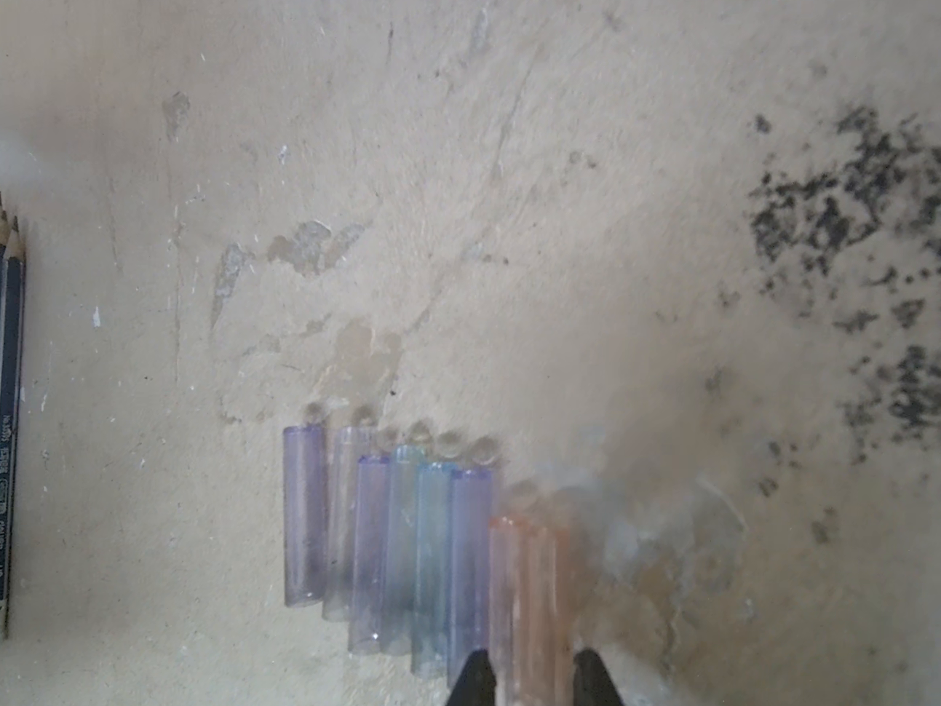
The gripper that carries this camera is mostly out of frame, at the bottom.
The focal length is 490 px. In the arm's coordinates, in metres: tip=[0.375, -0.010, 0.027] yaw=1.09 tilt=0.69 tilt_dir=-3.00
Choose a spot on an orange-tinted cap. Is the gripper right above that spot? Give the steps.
Orange-tinted cap: at (544, 647)
Going straight down, the gripper lands at: (560, 653)
Offset right in the image: about -0.004 m
Offset up in the image: about 0.000 m
Image right, in the arm's axes = (cos(yaw), sin(yaw)) = (cos(1.09), sin(1.09)) = (0.462, 0.887)
Image up, in the arm's axes = (-sin(yaw), cos(yaw)) = (-0.887, 0.462)
Move = offset right * image right + offset up * image up = -0.004 * (0.462, 0.887) + 0.000 * (-0.887, 0.462) = (-0.002, -0.004) m
New position = tip + move = (0.375, -0.010) + (-0.002, -0.004) = (0.373, -0.014) m
Length of the move = sqrt((-0.002)^2 + (-0.004)^2) = 0.004 m
Lined up (within 0.02 m)? 0.004 < 0.02, so yes
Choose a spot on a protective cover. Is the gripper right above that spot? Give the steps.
Protective cover: at (392, 549)
Going straight down, the gripper lands at: (560, 653)
Offset right in the image: about -0.047 m
Offset up in the image: about 0.017 m
Image right, in the arm's axes = (cos(yaw), sin(yaw)) = (cos(1.09), sin(1.09)) = (0.462, 0.887)
Image up, in the arm's axes = (-sin(yaw), cos(yaw)) = (-0.887, 0.462)
Move = offset right * image right + offset up * image up = -0.047 * (0.462, 0.887) + 0.017 * (-0.887, 0.462) = (-0.037, -0.034) m
New position = tip + move = (0.375, -0.010) + (-0.037, -0.034) = (0.338, -0.044) m
Length of the move = sqrt((-0.037)^2 + (-0.034)^2) = 0.050 m
Lined up (within 0.02 m)? 0.050 >= 0.02, so no
